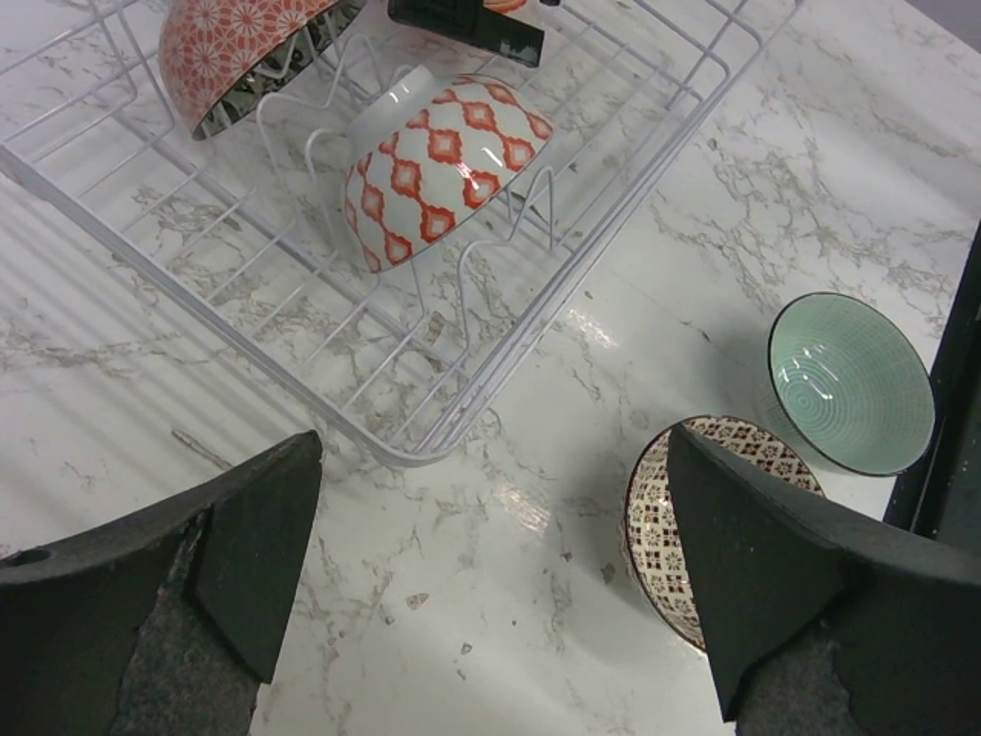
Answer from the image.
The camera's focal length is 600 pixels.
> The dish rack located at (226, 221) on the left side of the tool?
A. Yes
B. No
A
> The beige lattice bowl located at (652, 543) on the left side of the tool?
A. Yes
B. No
B
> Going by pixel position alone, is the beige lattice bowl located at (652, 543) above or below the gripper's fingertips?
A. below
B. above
A
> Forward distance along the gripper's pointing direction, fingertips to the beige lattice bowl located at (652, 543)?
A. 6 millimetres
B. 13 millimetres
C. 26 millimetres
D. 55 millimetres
D
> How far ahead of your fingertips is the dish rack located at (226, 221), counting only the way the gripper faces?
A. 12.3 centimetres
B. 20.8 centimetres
B
